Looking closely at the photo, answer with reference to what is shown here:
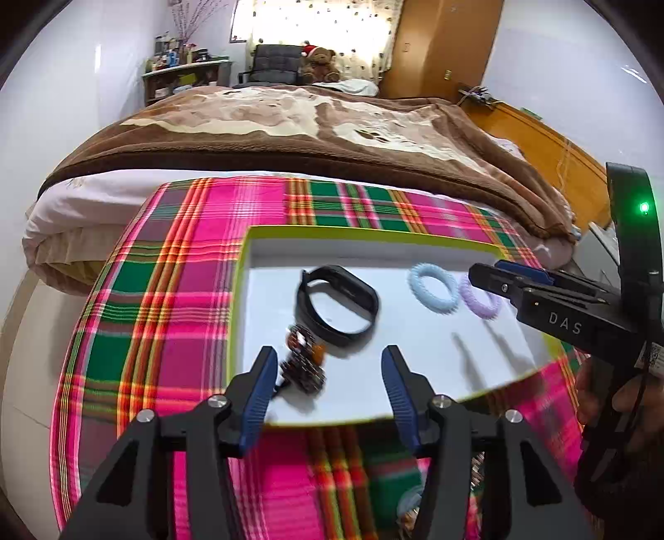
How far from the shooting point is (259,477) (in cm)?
11.1

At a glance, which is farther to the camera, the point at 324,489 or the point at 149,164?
the point at 149,164

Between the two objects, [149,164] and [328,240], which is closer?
[328,240]

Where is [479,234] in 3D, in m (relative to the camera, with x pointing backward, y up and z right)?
(-0.316, 0.074, 0.219)

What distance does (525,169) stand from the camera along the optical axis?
689mm

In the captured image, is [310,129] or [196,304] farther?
[310,129]

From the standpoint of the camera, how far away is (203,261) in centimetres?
20.4

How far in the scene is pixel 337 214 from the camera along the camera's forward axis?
0.914 feet

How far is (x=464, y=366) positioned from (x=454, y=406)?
128mm

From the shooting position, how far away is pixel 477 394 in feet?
0.425

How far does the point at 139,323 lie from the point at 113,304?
1.43 inches

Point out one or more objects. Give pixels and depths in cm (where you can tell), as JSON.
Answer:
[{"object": "pale blue spiral hair tie", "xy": [434, 287]}, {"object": "lilac spiral hair tie", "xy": [474, 304]}, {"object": "dark beaded bracelet", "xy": [303, 362]}, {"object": "black wristband", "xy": [337, 305], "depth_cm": 19.6}]

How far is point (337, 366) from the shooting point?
164 millimetres

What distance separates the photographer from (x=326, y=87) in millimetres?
1656

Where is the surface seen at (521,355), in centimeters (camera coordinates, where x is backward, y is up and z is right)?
(-19.3, -6.9, 19.3)

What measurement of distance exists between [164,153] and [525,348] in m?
0.622

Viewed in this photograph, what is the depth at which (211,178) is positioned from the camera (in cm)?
28.9

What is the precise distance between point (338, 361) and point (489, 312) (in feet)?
0.529
